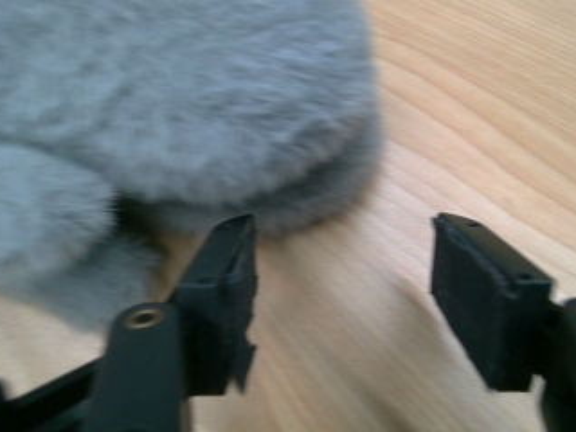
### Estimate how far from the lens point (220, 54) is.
About 0.110 m

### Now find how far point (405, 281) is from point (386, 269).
About 0.007 m

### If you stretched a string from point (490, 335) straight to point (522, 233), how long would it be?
About 0.066 m

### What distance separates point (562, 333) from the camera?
About 0.060 m

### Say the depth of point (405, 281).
About 0.117 m

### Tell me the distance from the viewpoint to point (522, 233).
About 0.120 m

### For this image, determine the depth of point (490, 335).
About 0.069 m

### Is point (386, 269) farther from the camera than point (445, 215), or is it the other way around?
Point (386, 269)

